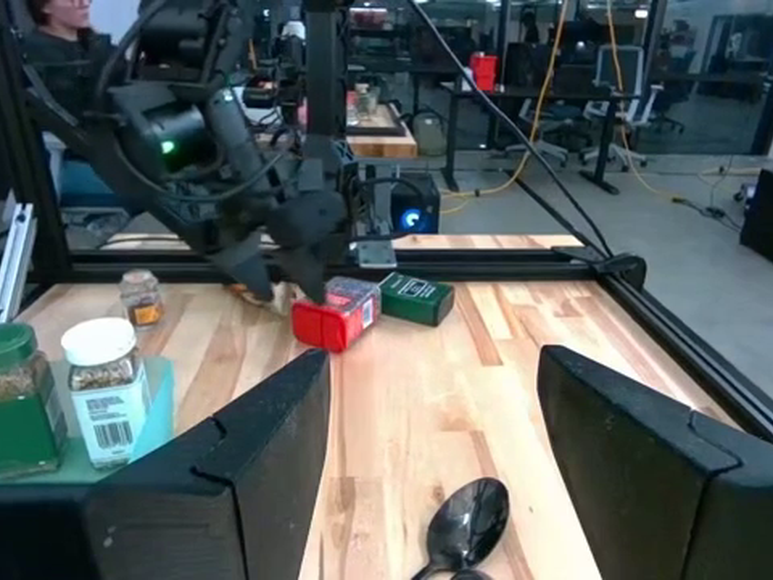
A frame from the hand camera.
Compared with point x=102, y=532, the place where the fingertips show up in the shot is higher.
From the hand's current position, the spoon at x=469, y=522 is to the right.
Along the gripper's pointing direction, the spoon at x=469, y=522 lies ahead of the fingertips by 17.3 cm.
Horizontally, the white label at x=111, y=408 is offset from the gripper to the left.
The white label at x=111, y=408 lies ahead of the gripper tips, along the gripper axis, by 21.7 cm.
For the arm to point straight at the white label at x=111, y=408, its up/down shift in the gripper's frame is 15.0 cm down.
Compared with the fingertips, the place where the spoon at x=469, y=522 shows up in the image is lower.
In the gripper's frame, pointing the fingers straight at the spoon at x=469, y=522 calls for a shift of 3.7 cm right and 20.9 cm down.
